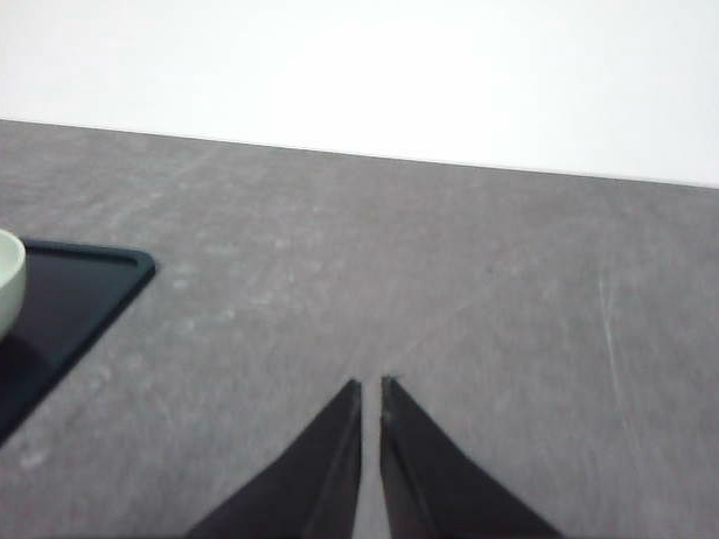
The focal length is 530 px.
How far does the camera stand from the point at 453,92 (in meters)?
0.677

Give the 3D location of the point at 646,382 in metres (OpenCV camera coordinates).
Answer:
(0.186, 0.073, 0.340)

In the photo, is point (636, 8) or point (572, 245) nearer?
point (572, 245)

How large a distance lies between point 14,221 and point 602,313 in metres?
0.513

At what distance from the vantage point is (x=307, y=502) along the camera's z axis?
7.5 cm

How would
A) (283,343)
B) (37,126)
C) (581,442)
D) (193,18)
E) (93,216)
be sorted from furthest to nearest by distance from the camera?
1. (37,126)
2. (193,18)
3. (93,216)
4. (283,343)
5. (581,442)

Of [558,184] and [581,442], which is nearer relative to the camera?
[581,442]

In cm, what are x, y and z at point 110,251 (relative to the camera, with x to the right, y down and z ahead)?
(-20.1, -1.5, 43.2)

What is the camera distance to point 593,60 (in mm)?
641

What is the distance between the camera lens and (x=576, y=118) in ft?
2.216

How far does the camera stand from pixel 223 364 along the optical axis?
13.08 inches

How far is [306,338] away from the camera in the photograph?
1.177 feet

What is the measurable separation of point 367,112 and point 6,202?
42.0 cm

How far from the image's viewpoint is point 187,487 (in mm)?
255

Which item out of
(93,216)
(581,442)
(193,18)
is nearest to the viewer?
(581,442)

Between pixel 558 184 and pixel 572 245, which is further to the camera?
pixel 558 184

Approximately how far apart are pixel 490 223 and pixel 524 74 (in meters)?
0.234

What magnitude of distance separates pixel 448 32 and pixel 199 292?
453 millimetres

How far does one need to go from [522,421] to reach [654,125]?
537mm

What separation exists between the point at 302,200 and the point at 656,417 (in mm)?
387

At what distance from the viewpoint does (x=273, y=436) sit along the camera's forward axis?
0.284 metres

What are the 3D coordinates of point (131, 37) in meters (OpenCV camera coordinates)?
(-0.293, -0.298, 0.688)

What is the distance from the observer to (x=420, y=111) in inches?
27.26
